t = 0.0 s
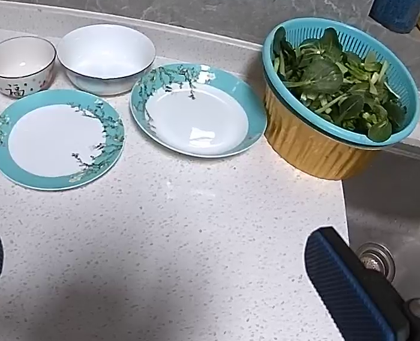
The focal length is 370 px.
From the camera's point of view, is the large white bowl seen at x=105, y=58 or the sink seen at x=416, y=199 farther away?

The sink.

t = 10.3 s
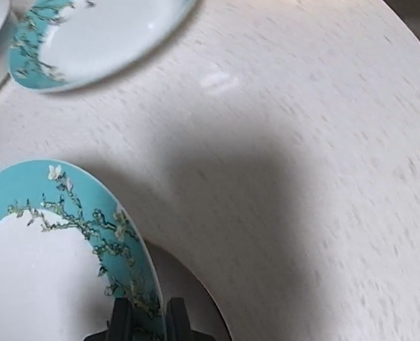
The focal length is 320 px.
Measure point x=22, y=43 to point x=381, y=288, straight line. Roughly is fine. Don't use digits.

Fifteen inches.

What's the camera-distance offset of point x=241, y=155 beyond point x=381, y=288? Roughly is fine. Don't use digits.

Two inches.

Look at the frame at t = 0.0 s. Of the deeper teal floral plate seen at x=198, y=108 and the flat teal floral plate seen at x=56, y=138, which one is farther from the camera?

The deeper teal floral plate.

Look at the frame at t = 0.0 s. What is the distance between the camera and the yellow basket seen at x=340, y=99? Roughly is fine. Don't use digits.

Nineteen inches.

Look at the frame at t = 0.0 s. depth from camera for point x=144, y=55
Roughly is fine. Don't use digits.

Twenty-four inches.

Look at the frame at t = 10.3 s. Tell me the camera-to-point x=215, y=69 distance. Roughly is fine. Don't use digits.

Ten inches.

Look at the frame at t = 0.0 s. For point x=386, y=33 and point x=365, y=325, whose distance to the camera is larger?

Point x=386, y=33.

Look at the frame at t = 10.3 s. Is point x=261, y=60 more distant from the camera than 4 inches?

Yes.

